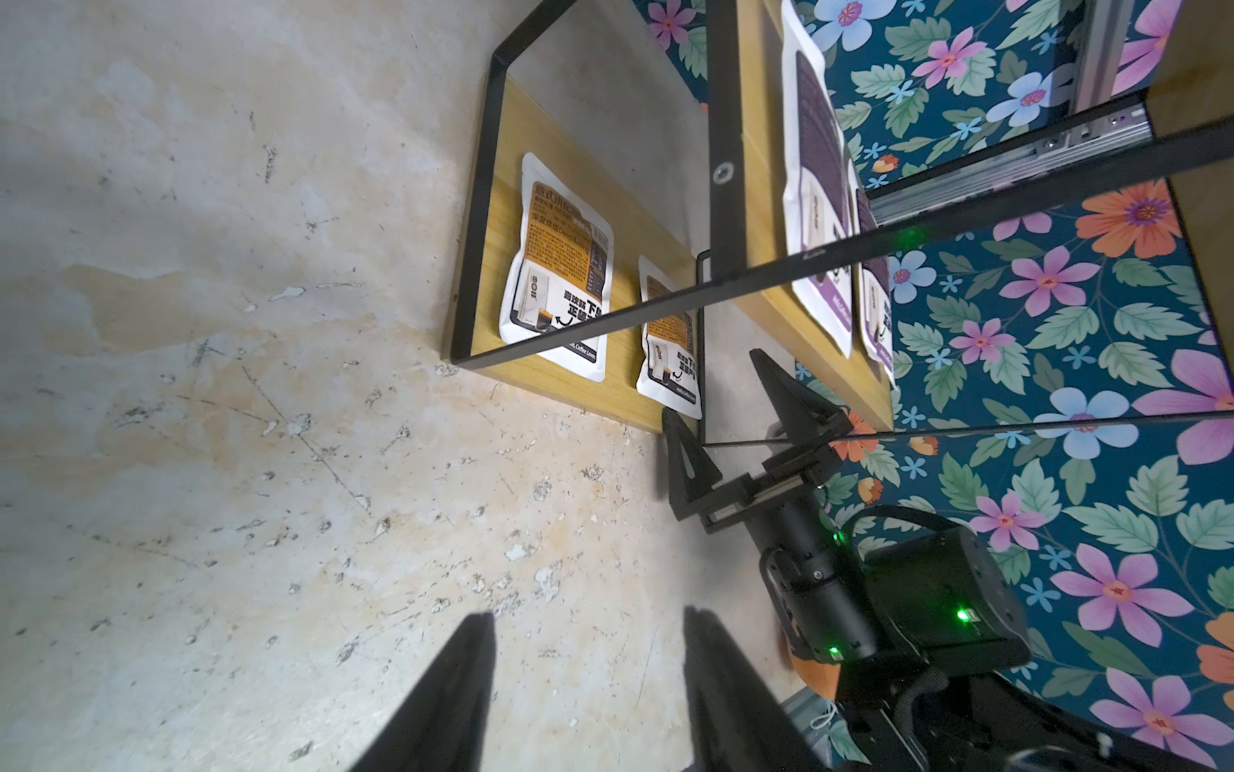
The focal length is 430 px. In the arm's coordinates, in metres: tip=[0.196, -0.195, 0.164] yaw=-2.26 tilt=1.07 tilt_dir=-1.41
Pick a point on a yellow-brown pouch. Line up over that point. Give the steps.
Yellow-brown pouch: pixel (557, 267)
Spot straight below the gripper: (328, 571)
Error right in the image ≈ 0.106 m
Error up in the image ≈ 0.174 m
Image right, in the arm's axes = (cos(yaw), sin(yaw)) = (cos(-2.26), sin(-2.26)) = (-0.636, -0.772)
Image up, in the arm's axes = (-sin(yaw), cos(yaw)) = (0.772, -0.636)
Move = error right × image right + error up × image up = 0.106 × (-0.636, -0.772) + 0.174 × (0.772, -0.636) = (0.067, -0.192) m
New position = tip + move = (0.196, -0.195) + (0.067, -0.192) = (0.263, -0.387) m
Distance to move = √(0.067² + (-0.192)²) = 0.203 m
Already lined up (within 0.02 m)? 0.203 ≥ 0.02, so no
